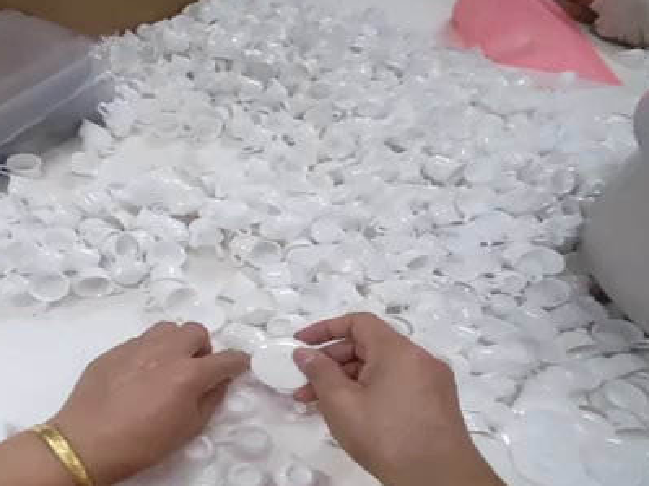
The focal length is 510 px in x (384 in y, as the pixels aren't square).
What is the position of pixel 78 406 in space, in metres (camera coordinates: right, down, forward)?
(-0.118, 0.105, 0.220)

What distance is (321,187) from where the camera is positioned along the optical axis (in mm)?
507

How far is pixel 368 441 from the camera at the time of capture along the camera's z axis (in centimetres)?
22.5

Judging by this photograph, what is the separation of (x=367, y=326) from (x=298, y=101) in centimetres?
40.1

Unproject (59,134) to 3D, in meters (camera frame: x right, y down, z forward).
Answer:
(-0.244, -0.137, 0.464)

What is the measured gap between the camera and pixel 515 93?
0.690 m

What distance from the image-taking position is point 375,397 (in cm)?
23.7

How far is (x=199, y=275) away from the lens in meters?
0.393

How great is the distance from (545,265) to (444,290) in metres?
0.095

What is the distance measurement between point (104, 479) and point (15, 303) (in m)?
0.196

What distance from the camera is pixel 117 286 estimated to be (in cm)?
36.0

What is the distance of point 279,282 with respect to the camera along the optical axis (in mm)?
397

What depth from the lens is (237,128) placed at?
1.819 feet

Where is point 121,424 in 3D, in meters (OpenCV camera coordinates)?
(-0.091, 0.110, 0.210)

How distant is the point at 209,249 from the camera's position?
0.417m

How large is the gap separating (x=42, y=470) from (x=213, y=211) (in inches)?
11.44

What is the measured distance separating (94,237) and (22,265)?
2.42 inches
